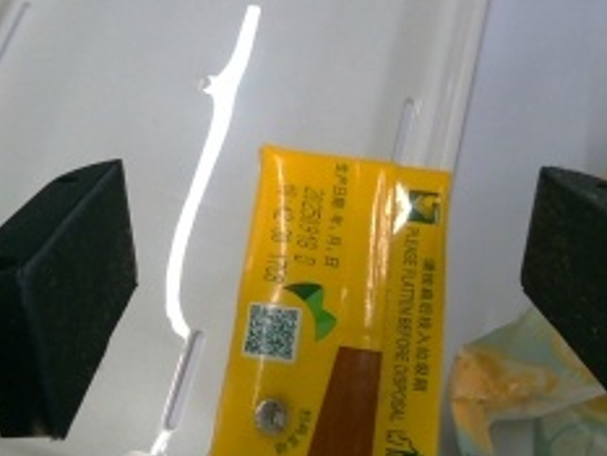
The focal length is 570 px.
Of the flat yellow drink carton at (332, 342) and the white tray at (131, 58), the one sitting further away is the white tray.
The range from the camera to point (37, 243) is 3.0 inches.
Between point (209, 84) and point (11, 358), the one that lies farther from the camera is point (209, 84).
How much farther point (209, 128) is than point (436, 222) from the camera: 4.7 inches.
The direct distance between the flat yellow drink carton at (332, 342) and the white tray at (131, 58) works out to 7.2 inches.
